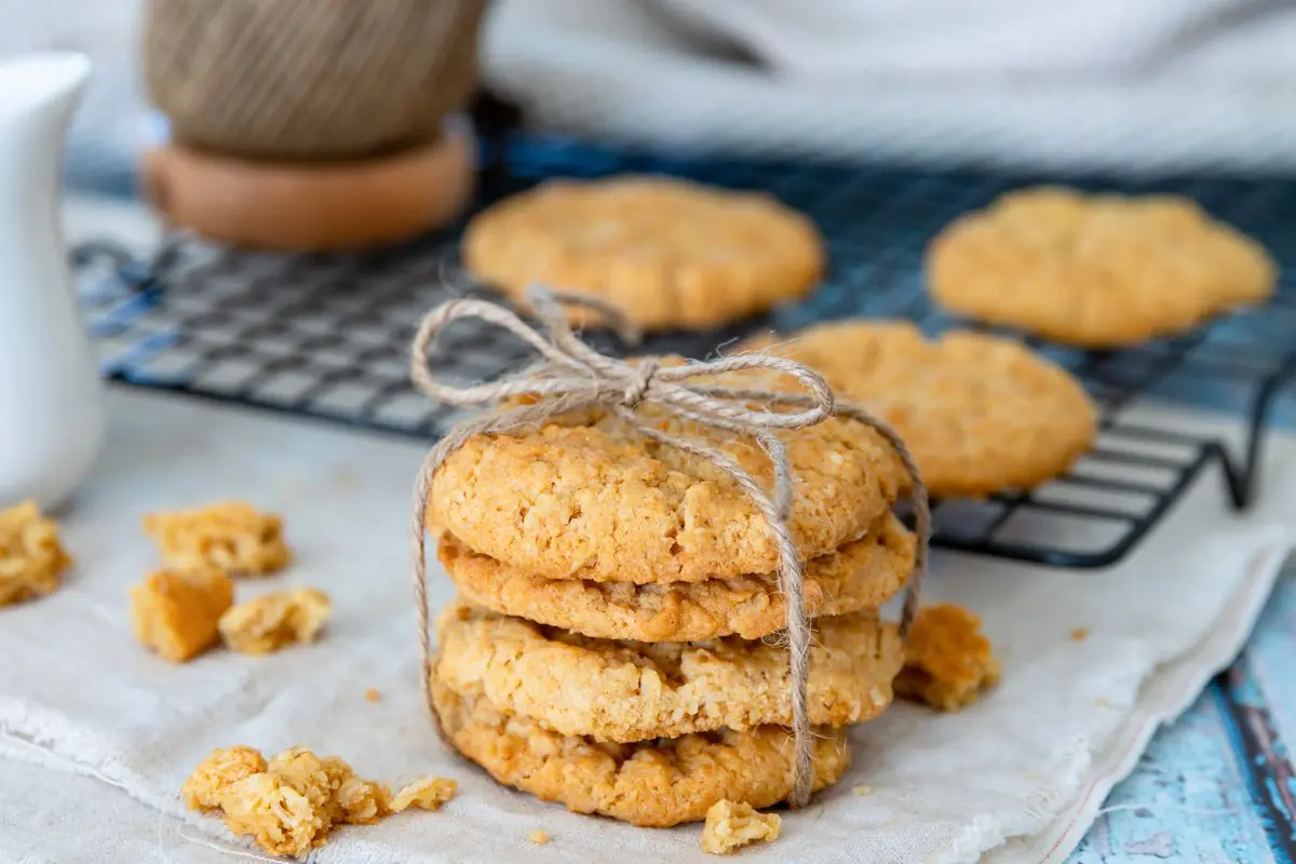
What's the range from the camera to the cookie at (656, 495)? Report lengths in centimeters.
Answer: 32.9
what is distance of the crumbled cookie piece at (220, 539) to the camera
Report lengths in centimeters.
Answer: 40.4
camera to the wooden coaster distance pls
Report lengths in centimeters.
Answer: 51.3
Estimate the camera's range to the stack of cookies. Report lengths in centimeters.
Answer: 32.8
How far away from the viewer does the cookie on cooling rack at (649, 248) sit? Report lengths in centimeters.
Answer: 49.0
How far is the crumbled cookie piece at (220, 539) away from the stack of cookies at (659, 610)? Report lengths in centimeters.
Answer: 11.0
